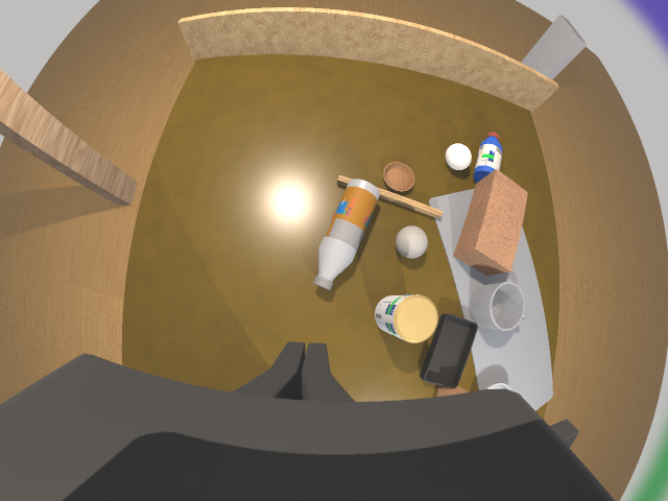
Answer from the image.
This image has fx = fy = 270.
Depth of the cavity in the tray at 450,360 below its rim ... 0.020m
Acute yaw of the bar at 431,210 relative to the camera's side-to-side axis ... 17 degrees
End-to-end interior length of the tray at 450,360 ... 0.124m
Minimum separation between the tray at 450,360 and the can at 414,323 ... 0.058m
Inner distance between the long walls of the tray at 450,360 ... 0.070m
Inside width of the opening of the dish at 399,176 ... 0.059m
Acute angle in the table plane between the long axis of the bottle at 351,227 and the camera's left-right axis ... 67 degrees
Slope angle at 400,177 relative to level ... 0 degrees
